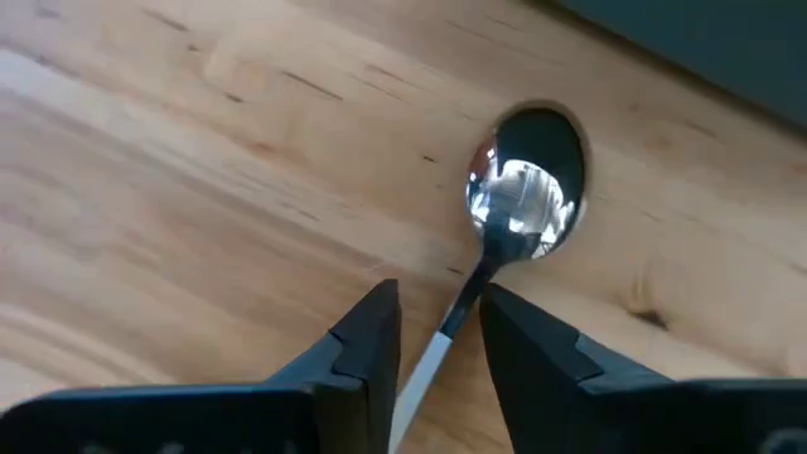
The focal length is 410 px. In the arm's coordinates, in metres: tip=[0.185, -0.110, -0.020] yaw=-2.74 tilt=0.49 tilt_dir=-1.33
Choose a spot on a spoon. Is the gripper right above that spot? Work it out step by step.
Spoon: pixel (511, 220)
Going straight down, the gripper lands at: (450, 296)
Offset right in the image ≈ 0.012 m
Offset up in the image ≈ 0.019 m
Image right, in the arm's axes = (cos(yaw), sin(yaw)) = (cos(-2.74), sin(-2.74)) = (-0.920, -0.391)
Image up, in the arm's axes = (-sin(yaw), cos(yaw)) = (0.391, -0.920)
Move = offset right * image right + offset up * image up = 0.012 * (-0.920, -0.391) + 0.019 * (0.391, -0.920) = (-0.004, -0.022) m
Target = tip + move = (0.185, -0.110) + (-0.004, -0.022) = (0.181, -0.132) m
Distance to move = sqrt((-0.004)^2 + (-0.022)^2) = 0.022 m
Lined up (within 0.02 m)? 0.022 >= 0.02, so no
